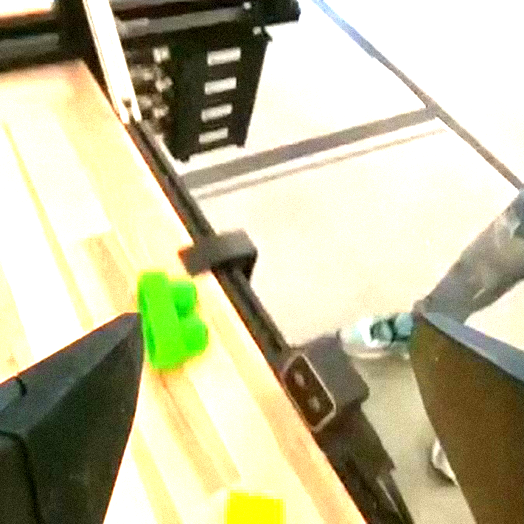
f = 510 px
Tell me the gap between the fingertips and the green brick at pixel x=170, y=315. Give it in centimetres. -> around 23.1 centimeters
